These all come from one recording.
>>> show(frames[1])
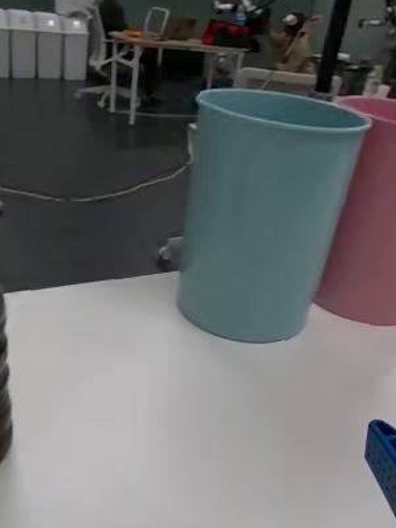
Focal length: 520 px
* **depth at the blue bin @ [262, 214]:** 0.47 metres
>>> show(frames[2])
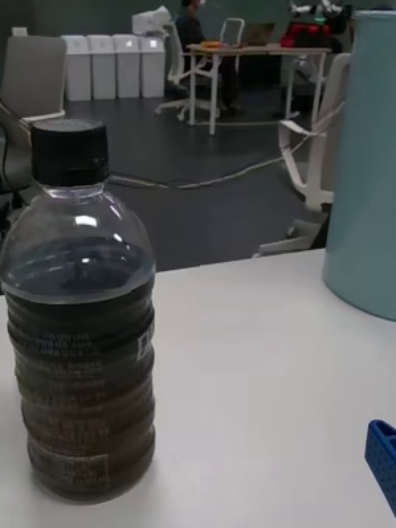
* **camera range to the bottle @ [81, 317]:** 0.21 metres
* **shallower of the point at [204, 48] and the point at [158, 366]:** the point at [158, 366]
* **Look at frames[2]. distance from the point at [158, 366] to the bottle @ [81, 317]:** 0.16 metres
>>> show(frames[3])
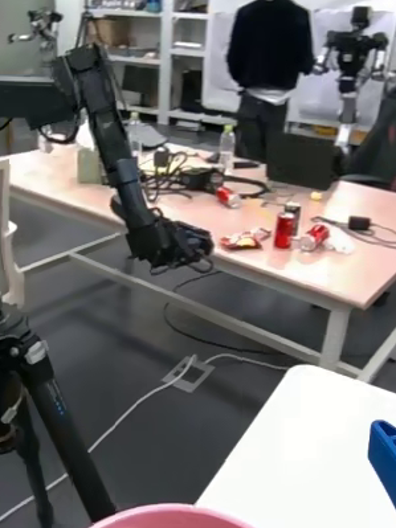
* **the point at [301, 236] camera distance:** 1.69 metres
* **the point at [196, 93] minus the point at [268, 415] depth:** 6.46 metres
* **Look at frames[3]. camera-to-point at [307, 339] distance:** 2.56 metres
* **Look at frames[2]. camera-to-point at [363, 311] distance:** 0.44 metres
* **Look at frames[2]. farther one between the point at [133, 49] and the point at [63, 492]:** the point at [133, 49]
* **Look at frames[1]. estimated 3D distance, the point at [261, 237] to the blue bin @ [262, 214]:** 0.02 metres
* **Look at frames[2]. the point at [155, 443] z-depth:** 0.28 metres
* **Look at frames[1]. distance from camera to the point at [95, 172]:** 3.61 metres
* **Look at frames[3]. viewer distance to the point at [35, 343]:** 0.69 metres
